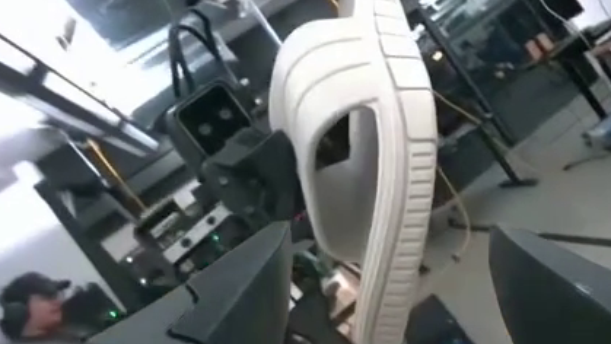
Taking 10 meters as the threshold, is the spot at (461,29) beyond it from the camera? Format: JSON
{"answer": false}
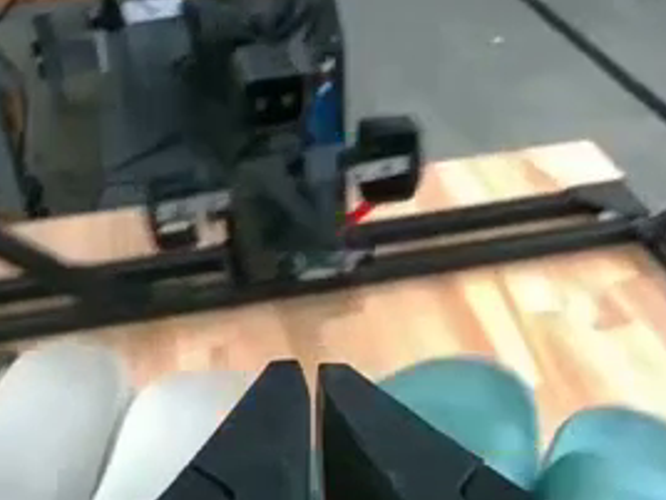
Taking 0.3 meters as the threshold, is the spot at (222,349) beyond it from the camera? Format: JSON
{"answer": true}
